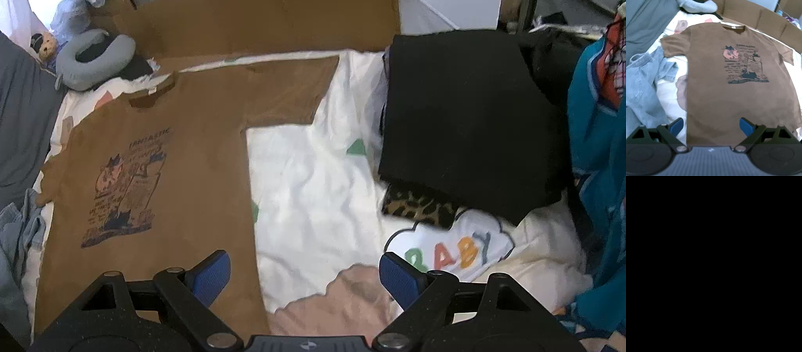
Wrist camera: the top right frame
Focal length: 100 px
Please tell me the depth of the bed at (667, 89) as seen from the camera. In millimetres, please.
346 mm

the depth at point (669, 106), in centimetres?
31.6 cm

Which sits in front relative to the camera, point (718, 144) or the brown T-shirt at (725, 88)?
point (718, 144)

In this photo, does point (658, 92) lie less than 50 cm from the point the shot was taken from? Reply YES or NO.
YES

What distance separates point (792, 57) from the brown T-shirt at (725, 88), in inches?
22.6 in

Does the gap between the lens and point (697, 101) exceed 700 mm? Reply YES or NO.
NO

